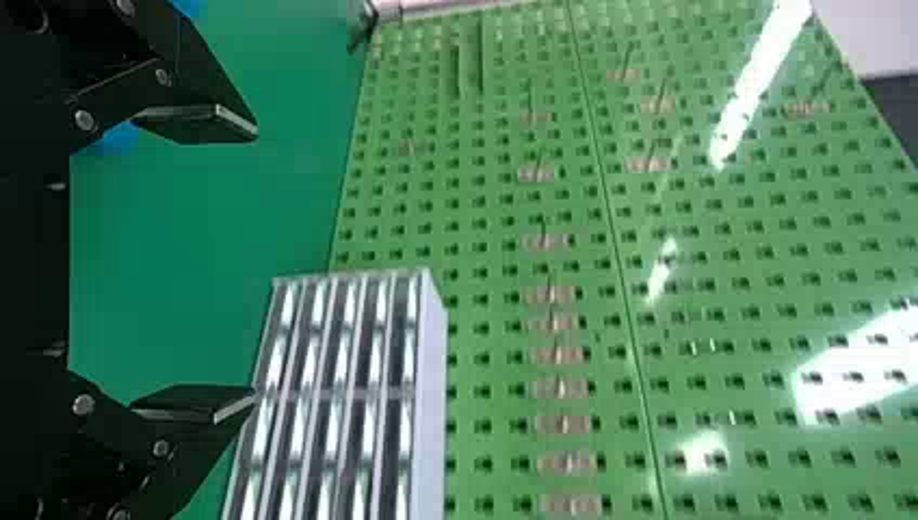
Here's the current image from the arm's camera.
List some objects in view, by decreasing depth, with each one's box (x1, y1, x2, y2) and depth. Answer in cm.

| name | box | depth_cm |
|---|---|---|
| green perforated board | [333, 0, 918, 520] | 74.8 |
| silver metal slotted block | [223, 269, 448, 520] | 53.1 |

